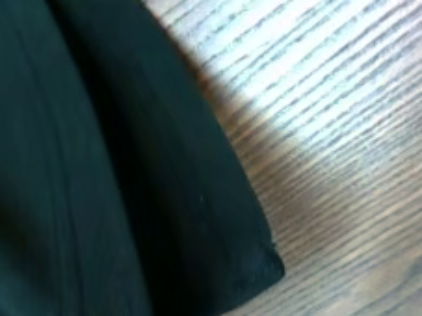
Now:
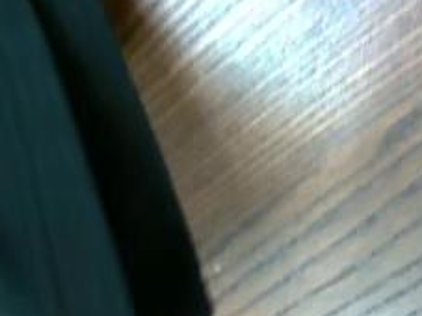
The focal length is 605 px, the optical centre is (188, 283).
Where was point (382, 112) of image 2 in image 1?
[408, 246]
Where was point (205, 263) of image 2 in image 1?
out of view
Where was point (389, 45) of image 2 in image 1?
[417, 189]
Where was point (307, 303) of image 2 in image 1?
out of view
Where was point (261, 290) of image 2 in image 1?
out of view
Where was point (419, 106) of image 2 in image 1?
out of view
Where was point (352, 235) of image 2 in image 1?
out of view
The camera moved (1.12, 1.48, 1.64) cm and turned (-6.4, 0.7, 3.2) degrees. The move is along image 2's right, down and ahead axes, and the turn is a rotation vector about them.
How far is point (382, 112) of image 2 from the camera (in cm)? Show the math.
Match in image 1: (408, 246)
Lens distortion: small
With the camera's turn undone = (408, 246) rotated by (6.4, -0.7, -3.2) degrees = (398, 166)
Parallax in y = 166 - 112 = 54 px
Pixels from centre = 166 - 283 = -117 px
Depth = (focal length × move down - pixels from centre × move ahead) / parallax = (605 × 1.48 - (-117) × 1.64) / 54 = (895.4 - (-191.88)) / 54 = 1087.28 / 54 = 20.1 cm
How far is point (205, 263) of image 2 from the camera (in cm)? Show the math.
Match in image 1: out of view, so can't triangulate
Depth ≈ 24.3 cm
